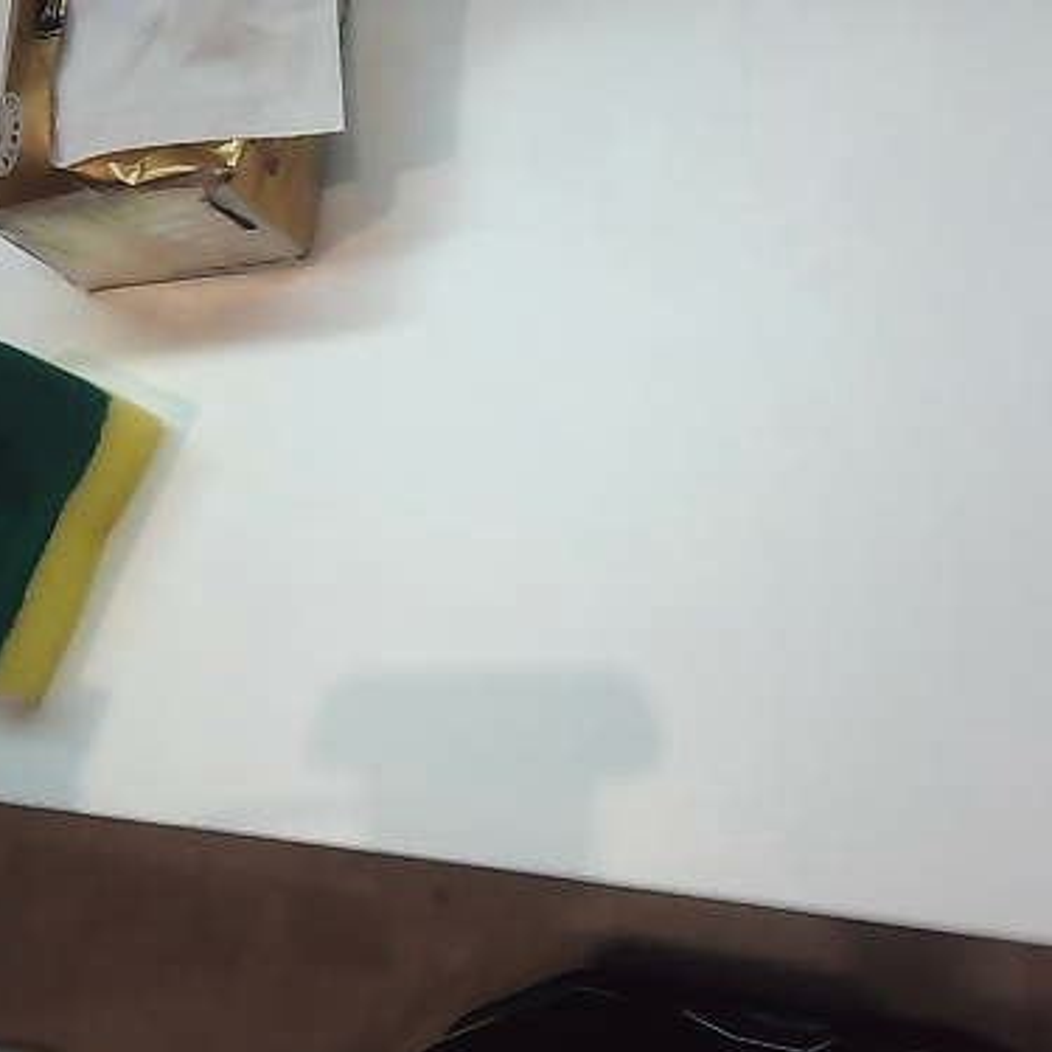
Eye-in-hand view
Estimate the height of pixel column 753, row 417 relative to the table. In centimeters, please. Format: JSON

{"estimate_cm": 0.0}

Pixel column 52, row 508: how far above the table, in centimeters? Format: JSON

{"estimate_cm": 2.8}

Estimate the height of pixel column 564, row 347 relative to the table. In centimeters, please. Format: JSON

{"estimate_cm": 0.0}

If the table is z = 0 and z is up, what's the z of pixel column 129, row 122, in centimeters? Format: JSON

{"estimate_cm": 5.8}

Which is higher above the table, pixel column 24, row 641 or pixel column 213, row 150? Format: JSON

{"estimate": "pixel column 213, row 150"}

